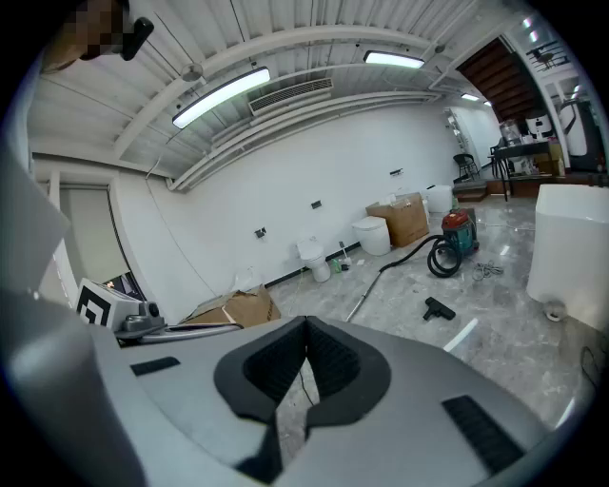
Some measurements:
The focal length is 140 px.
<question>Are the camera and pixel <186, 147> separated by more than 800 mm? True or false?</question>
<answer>True</answer>
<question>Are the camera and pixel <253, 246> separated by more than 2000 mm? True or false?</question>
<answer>True</answer>
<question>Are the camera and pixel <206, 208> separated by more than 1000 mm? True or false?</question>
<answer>True</answer>
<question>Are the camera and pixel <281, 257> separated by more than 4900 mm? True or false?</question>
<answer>False</answer>
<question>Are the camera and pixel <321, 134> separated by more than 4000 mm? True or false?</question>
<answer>False</answer>
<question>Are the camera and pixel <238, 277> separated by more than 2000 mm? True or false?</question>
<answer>True</answer>
